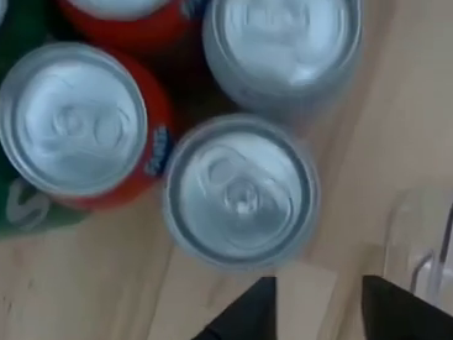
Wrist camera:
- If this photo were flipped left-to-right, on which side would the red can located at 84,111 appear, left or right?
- Right.
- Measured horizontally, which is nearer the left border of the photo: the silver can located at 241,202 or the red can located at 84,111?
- The red can.
